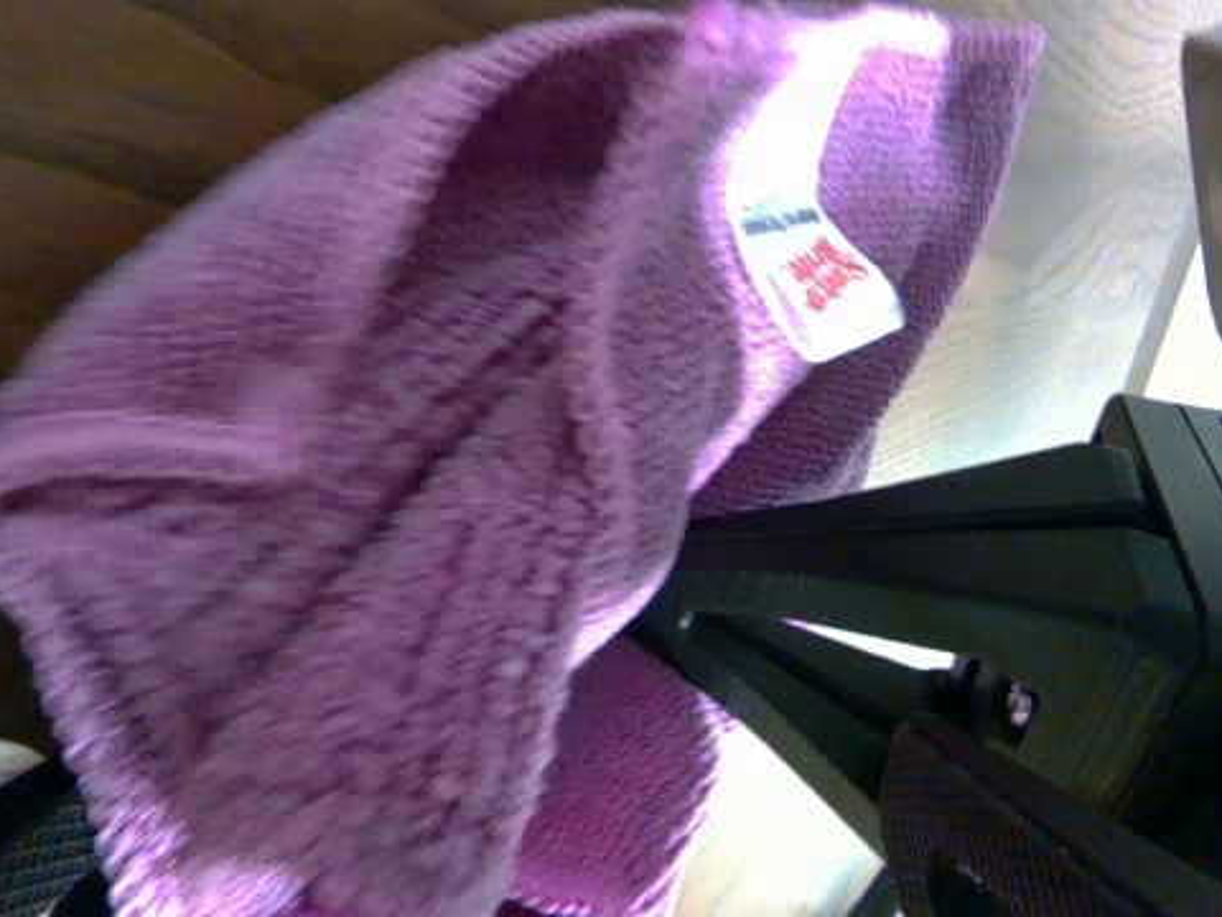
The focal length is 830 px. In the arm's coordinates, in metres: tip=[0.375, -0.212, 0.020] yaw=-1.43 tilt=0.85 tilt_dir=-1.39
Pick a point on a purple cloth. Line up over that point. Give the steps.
Purple cloth: pixel (344, 454)
Where the gripper would land: (341, 634)
Gap right in the image ≈ -0.009 m
Gap up in the image ≈ 0.036 m
Image right, in the arm's axes = (cos(yaw), sin(yaw)) = (cos(-1.43), sin(-1.43)) = (0.140, -0.990)
Image up, in the arm's axes = (-sin(yaw), cos(yaw)) = (0.990, 0.140)
Move = gap right * image right + gap up * image up = -0.009 * (0.140, -0.990) + 0.036 * (0.990, 0.140) = (0.034, 0.014) m
Target = tip + move = (0.375, -0.212) + (0.034, 0.014) = (0.409, -0.198) m
Distance to move = sqrt(0.034^2 + 0.014^2) = 0.037 m
Lined up to begin with (within 0.02 m)? 0.037 >= 0.02, so no
